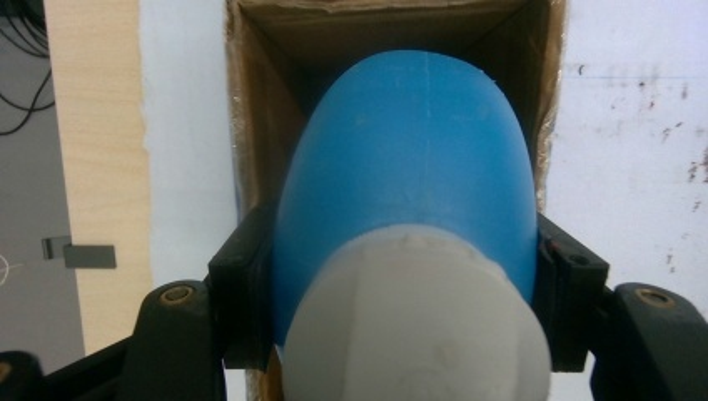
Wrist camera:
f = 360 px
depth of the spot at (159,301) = 66 mm
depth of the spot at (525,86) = 122 mm
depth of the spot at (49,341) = 1058 mm
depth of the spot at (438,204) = 69 mm
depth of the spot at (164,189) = 292 mm
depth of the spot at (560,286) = 74 mm
